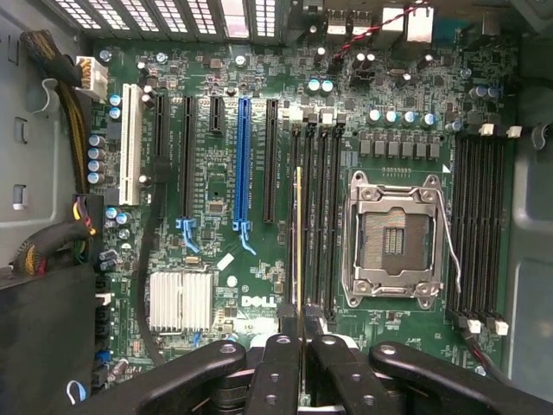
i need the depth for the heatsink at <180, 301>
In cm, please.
25.2cm

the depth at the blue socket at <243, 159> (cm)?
25.0cm

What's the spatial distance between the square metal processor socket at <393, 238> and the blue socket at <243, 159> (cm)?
12.7cm

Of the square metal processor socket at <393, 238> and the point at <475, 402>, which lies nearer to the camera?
The point at <475, 402>

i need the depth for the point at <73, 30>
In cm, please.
23.6cm

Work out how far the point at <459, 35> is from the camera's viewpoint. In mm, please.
252mm

